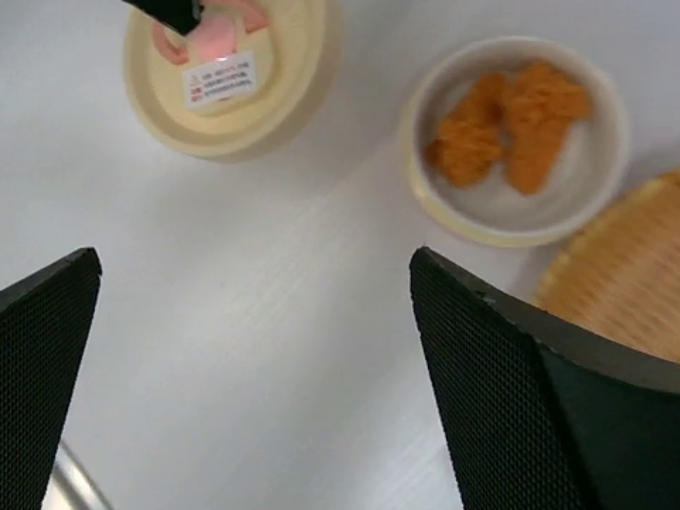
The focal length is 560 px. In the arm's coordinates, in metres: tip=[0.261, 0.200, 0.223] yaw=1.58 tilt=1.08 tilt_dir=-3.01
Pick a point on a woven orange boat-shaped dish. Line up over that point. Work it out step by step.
Woven orange boat-shaped dish: at (635, 279)
Where the gripper would land: (333, 275)
Offset right in the image ~ 0.171 m
Offset up in the image ~ -0.004 m
Image right, in the arm's axes = (cos(yaw), sin(yaw)) = (cos(1.58), sin(1.58)) = (-0.009, 1.000)
Image up, in the arm's axes = (-sin(yaw), cos(yaw)) = (-1.000, -0.009)
Move = offset right * image right + offset up * image up = 0.171 * (-0.009, 1.000) + (-0.004) * (-1.000, -0.009) = (0.002, 0.171) m
Target = tip + move = (0.261, 0.200) + (0.002, 0.171) = (0.263, 0.371) m
Length of the move = sqrt(0.002**2 + 0.171**2) = 0.171 m
Lined up before the move (within 0.02 m)? 0.171 >= 0.02, so no
